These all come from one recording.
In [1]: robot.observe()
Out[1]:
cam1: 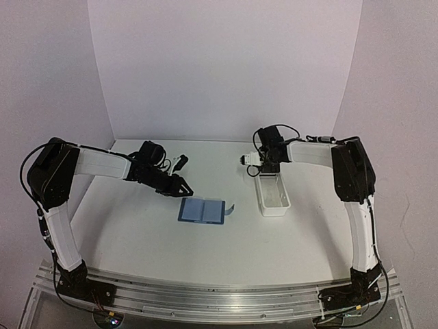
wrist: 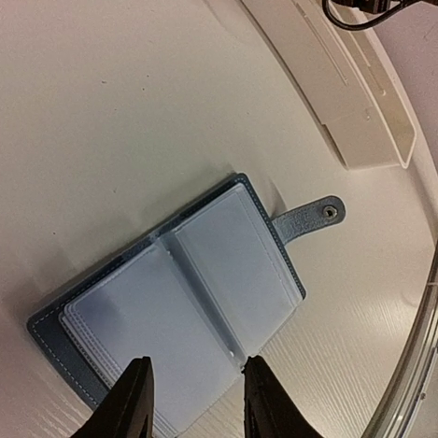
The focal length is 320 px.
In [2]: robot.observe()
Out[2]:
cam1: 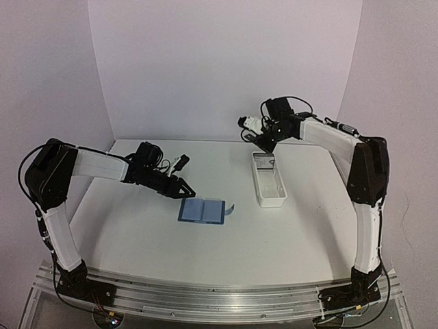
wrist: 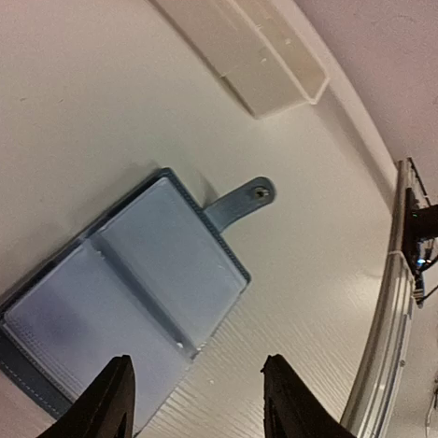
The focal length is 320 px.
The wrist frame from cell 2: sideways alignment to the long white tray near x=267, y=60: Right: 0.060 metres.
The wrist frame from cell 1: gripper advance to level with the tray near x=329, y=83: 0.215 metres.
